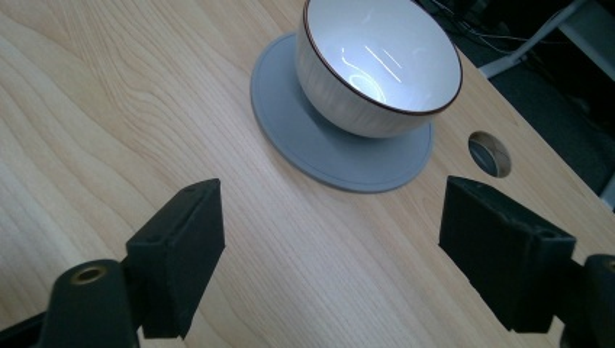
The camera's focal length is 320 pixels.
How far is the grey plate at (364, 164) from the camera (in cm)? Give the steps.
Real size ≈ 14.6 cm
Opposite edges: (252, 72), (411, 177)
Apparent size = √((411 − 252)² + (177 − 72)²) = 191 px
Distance = focal length × real size / apparent size = 320 × 14.6 / 191 = 24.5 cm
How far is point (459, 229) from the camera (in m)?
0.089
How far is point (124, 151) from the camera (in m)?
0.189
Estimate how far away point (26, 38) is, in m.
0.200
